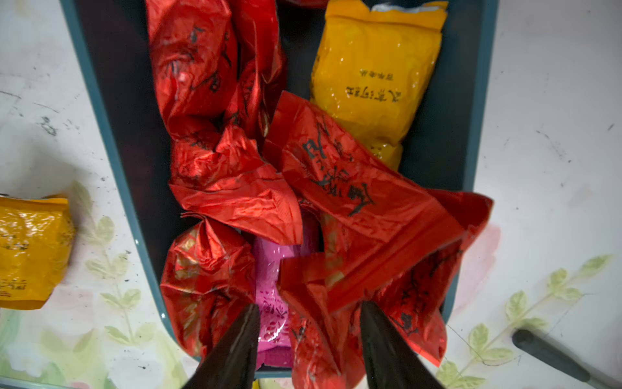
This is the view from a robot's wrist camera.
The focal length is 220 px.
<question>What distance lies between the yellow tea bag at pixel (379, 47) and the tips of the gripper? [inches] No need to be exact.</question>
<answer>~5 in</answer>
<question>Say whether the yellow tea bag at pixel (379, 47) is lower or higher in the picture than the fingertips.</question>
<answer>higher</answer>
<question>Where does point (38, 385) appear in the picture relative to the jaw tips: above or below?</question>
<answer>below</answer>
